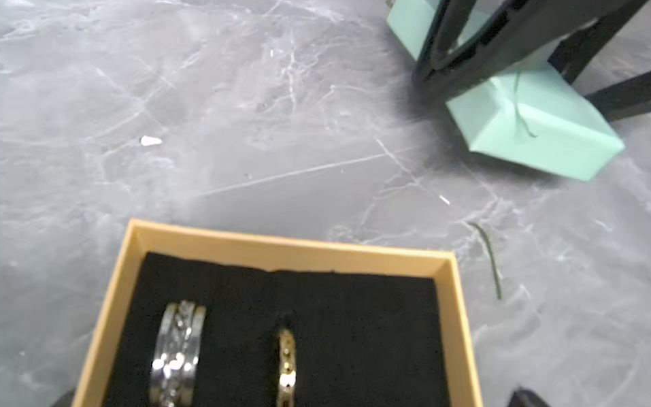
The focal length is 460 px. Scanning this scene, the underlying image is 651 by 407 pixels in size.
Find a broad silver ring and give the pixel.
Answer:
[179, 362]

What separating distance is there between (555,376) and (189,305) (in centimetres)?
9.8

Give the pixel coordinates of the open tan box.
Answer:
(284, 242)

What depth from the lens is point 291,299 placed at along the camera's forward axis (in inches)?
4.24

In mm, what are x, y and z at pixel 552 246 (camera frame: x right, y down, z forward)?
(73, 12, 154)

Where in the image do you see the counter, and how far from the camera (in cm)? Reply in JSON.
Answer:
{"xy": [100, 26], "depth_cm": 17.4}

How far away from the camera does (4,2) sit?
173 mm

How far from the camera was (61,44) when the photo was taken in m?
0.17

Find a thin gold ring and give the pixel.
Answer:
(282, 380)

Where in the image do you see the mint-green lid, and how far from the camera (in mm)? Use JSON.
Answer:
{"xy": [545, 139], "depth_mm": 143}

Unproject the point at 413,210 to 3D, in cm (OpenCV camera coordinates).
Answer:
(2.8, 0.1, 15.1)

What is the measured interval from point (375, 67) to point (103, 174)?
0.11 metres

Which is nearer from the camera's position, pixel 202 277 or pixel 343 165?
pixel 202 277

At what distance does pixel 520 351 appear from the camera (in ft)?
0.43

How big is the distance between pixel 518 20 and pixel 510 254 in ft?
0.22

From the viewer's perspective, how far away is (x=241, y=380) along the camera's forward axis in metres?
0.10

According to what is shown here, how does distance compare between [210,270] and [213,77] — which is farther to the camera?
[213,77]

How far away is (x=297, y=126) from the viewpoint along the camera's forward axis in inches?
6.43

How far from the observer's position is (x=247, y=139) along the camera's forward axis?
0.512ft

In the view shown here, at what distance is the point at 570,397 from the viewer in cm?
12.8

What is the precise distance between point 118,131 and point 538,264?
0.463 ft

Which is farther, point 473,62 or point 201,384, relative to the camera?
point 473,62
